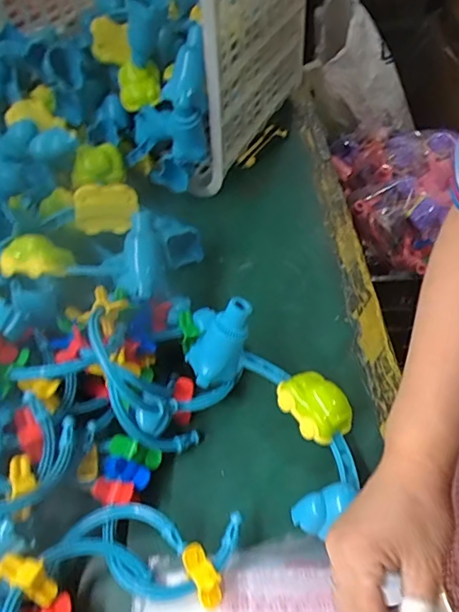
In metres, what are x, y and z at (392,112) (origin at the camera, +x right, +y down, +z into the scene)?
(0.516, -0.612, 1.547)

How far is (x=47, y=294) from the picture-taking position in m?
0.524

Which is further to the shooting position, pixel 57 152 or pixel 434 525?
pixel 57 152

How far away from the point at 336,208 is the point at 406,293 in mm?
449

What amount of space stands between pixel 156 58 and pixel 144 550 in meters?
0.708

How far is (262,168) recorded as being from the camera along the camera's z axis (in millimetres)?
902

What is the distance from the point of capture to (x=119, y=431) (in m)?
0.536

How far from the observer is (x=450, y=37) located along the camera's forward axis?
1.591 m

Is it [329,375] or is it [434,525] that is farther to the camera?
[329,375]

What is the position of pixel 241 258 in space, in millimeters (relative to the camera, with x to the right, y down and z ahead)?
(18, -72, 749)

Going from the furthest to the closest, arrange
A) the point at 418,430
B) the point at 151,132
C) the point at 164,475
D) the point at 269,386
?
the point at 151,132
the point at 269,386
the point at 164,475
the point at 418,430

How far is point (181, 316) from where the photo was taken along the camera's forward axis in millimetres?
615

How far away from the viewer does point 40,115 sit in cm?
71.4

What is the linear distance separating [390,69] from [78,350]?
140.8cm

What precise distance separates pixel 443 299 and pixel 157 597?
356 mm

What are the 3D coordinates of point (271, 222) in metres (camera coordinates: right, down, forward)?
(0.069, -0.138, 0.807)

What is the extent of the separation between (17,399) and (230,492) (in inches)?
9.44

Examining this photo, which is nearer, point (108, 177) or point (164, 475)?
point (164, 475)

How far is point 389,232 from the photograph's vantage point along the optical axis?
3.866ft

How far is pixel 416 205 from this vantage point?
45.59 inches

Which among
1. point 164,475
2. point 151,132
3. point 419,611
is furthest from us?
point 151,132

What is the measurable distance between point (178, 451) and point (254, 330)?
7.45 inches

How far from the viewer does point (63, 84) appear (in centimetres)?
71.6
